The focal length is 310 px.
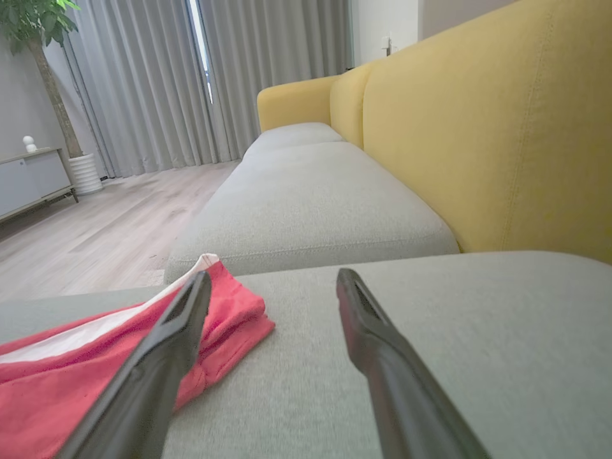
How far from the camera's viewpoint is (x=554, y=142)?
18.00 inches

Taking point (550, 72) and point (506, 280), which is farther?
point (550, 72)

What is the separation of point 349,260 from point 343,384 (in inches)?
12.94

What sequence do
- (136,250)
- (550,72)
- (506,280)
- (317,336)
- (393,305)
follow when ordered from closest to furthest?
(317,336) → (393,305) → (506,280) → (550,72) → (136,250)

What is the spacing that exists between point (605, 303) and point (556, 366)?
0.120 metres

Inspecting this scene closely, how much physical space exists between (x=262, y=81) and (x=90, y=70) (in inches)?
72.26

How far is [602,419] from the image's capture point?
0.194m

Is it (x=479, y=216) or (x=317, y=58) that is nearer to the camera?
(x=479, y=216)

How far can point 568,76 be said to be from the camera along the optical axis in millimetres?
430

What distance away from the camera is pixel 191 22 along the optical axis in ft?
10.122

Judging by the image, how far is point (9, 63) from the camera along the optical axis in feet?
7.908

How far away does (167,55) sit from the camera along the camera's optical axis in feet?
10.417

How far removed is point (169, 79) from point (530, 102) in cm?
357.1

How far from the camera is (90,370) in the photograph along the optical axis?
21.3 centimetres

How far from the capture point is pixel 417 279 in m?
0.361

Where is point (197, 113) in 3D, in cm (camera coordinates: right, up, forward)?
(-117.7, 125.2, 338.7)

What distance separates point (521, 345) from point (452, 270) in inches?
5.19

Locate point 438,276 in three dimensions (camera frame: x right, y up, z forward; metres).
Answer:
(0.148, -0.053, 0.367)

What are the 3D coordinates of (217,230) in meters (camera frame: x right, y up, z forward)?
(-0.176, -0.002, 0.613)

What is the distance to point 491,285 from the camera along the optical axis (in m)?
0.339

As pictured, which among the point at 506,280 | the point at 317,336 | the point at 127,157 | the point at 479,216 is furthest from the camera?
the point at 127,157

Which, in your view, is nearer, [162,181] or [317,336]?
[317,336]

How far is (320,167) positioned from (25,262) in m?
1.649
